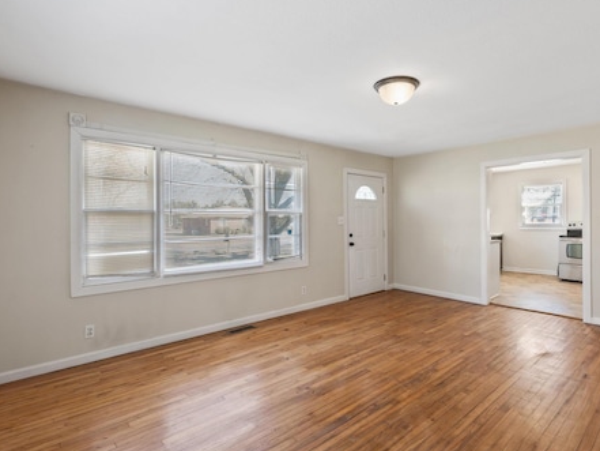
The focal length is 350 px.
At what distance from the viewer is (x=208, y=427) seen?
7.89ft

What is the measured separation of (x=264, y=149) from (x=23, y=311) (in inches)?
117

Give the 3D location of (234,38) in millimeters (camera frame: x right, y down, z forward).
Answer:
(-414, -1228, 2315)

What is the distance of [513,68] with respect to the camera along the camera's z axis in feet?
8.37

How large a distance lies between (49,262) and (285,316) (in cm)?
271

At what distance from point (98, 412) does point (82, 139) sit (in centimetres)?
237

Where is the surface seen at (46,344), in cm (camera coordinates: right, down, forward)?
(-221, 104, 338)

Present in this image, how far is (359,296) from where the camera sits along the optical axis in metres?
5.95

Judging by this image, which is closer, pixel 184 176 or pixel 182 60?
pixel 182 60

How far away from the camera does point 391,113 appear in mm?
3774

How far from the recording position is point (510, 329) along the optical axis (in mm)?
4016

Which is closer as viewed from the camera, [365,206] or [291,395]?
[291,395]

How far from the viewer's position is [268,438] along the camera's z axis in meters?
2.24

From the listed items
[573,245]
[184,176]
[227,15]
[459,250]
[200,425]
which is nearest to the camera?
[227,15]

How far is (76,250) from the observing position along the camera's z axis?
349cm

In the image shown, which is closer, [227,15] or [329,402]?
[227,15]

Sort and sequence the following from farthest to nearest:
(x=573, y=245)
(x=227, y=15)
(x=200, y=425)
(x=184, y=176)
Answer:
(x=573, y=245)
(x=184, y=176)
(x=200, y=425)
(x=227, y=15)

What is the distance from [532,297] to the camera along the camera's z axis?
5477 mm

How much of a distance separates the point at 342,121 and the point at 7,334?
149 inches

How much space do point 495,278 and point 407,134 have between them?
9.68ft

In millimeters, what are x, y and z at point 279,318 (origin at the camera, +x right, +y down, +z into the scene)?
(-244, 1253, 4844)

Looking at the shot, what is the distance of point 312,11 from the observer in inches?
77.0

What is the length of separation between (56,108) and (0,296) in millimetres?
1689
